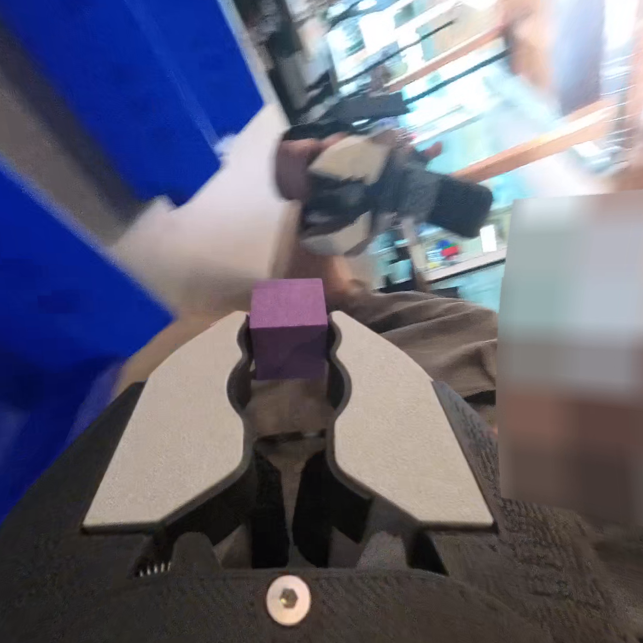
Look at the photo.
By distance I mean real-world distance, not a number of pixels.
[INFO] point (468, 338) distance from point (60, 396): 43cm
[INFO] camera range gap point (516, 184) over point (60, 396): 464cm
[INFO] distant one of point (29, 160), point (580, 12): point (580, 12)
[INFO] estimated depth of point (212, 405): 8cm
[INFO] point (516, 184) distance from point (580, 12): 160cm
[INFO] point (468, 338) distance to camera: 47cm
[INFO] camera range to point (478, 64): 489cm
[INFO] true distance point (212, 405) to point (29, 160): 28cm
